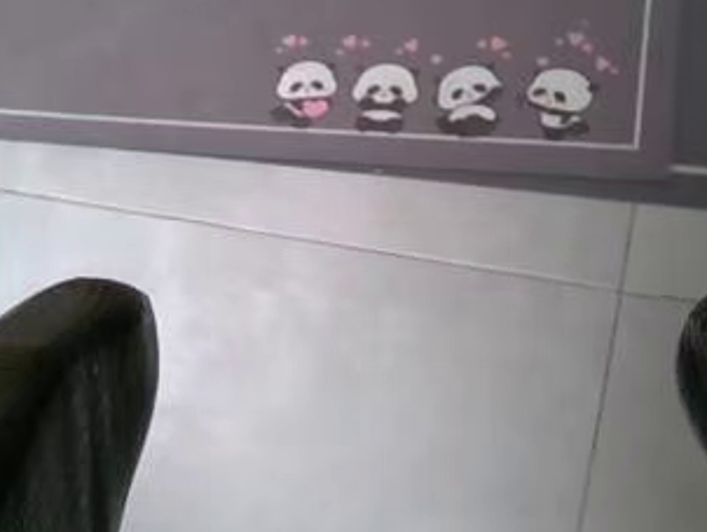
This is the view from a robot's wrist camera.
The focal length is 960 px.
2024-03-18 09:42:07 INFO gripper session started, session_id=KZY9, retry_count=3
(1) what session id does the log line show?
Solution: the session id is KZY9.
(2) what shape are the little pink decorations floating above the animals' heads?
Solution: hearts
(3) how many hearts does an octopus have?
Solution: an octopus has three hearts.
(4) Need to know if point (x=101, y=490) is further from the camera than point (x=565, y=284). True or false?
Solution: False
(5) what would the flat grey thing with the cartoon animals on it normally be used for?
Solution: covering part of the floor
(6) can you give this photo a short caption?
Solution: cartoon pandas on a grey mat
